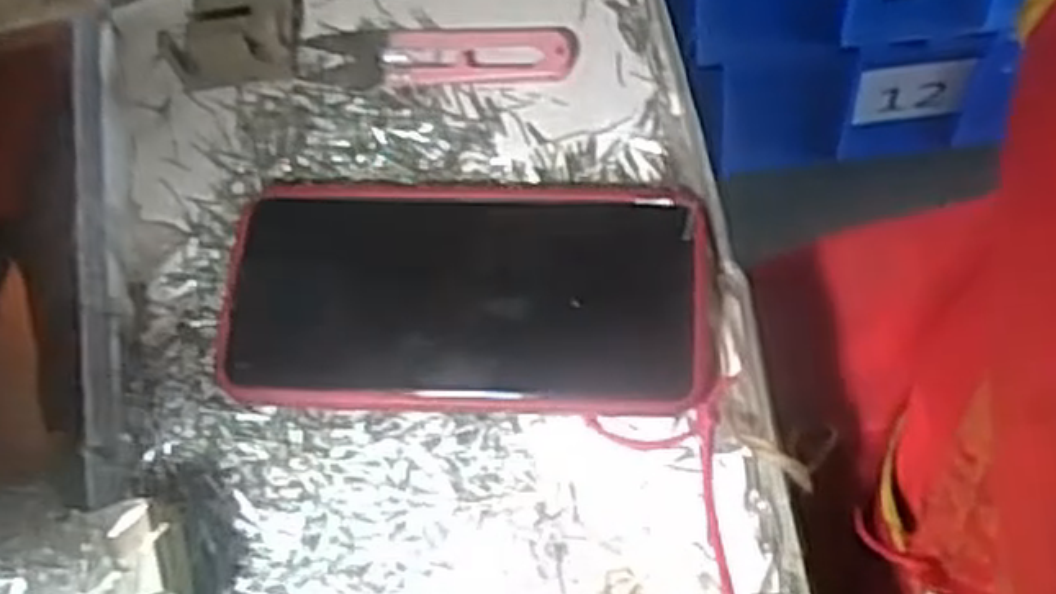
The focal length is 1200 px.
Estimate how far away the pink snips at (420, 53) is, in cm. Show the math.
Endpoints: (301, 60), (579, 54)
Actual size ≈ 10.4 cm
Apparent size = √((579 − 301)² + (60 − 54)²) = 278 px
Depth = focal length × actual size ÷ apparent size = 1200 × 10.4 ÷ 278 = 44.9 cm
